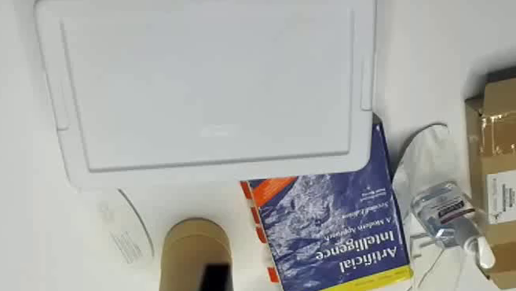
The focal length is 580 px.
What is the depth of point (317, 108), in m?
0.610
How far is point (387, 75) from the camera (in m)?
0.725
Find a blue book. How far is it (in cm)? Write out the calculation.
Position in the image: (334, 222)
Edge pixels: (262, 242), (396, 200)
Apparent size = sqrt((396 - 262)**2 + (242 - 200)**2) = 140 px
Real size ~ 18.6 cm
Depth = focal length * real size / apparent size = 580 * 18.6 / 140 = 77.1 cm
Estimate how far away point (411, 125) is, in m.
0.759
